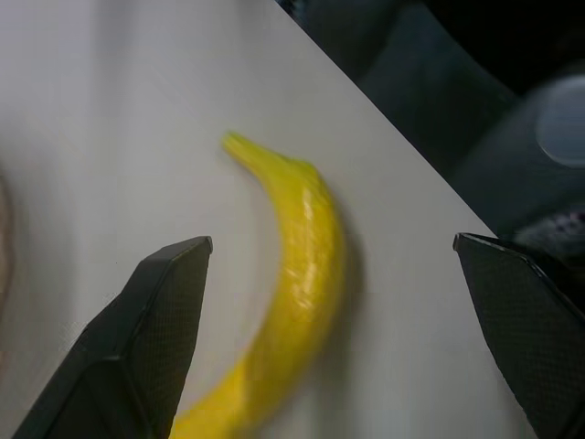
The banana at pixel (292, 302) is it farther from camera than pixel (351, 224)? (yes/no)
no

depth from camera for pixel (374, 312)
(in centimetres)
roughly 14.0 cm

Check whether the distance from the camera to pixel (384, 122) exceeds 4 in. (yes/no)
yes

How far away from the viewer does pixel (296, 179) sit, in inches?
roughly 5.6 in

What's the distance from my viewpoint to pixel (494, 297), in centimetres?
roughly 8.2 cm

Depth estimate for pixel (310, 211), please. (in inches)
roughly 5.4 in

